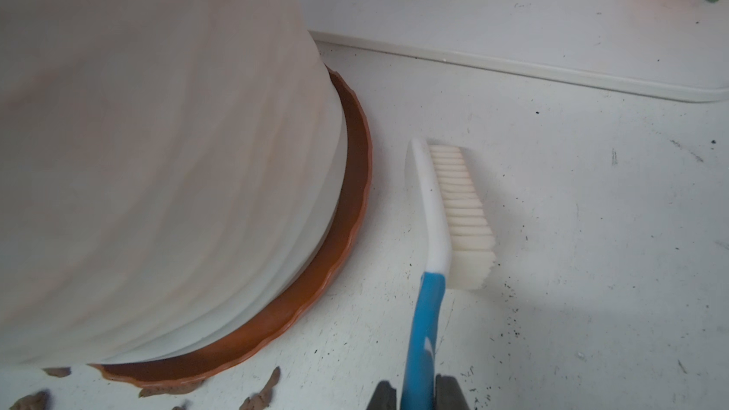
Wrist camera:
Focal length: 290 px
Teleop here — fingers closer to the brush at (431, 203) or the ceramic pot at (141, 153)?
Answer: The brush.
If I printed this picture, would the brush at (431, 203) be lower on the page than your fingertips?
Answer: No.
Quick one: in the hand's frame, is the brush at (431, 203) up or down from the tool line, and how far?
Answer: Up: 0.031 m.
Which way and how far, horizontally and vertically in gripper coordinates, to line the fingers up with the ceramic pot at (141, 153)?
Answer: Left: 0.072 m, up: 0.067 m.
